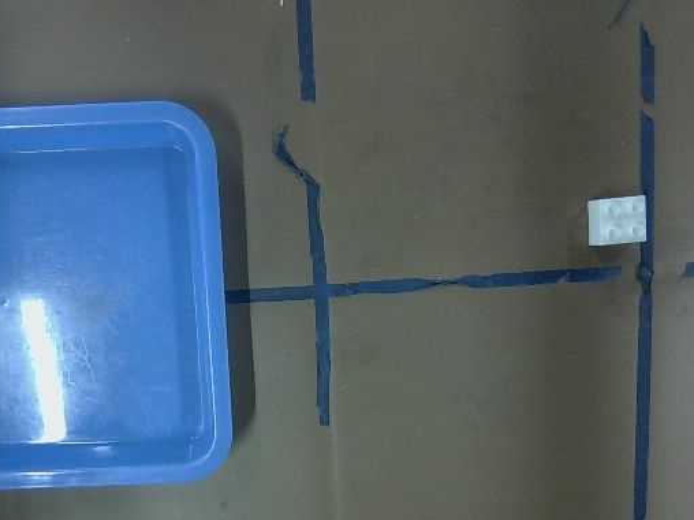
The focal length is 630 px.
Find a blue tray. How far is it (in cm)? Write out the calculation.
Position in the image: (43, 328)
Edge pixels: (30, 108), (45, 484)
Apparent size = sqrt((45 - 30)**2 + (484 - 108)**2) = 376 px
True size ~ 26.3 cm
Depth = focal length * true size / apparent size = 630 * 26.3 / 376 = 44.1 cm
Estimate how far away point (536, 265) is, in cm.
46.0
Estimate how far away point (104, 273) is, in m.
0.46
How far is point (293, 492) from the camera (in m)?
0.49
